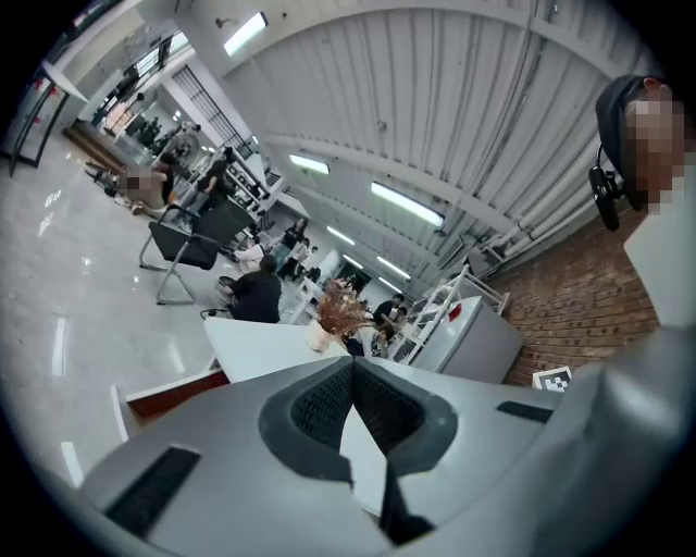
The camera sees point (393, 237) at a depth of 4.12 m.
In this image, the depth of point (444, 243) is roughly 3.10 m.
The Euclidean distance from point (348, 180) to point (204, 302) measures 3.41 m.
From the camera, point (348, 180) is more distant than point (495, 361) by 2.41 m.
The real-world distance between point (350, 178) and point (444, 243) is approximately 2.39 m.
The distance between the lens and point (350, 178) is 3.25 m.
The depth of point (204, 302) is 1.36 m.
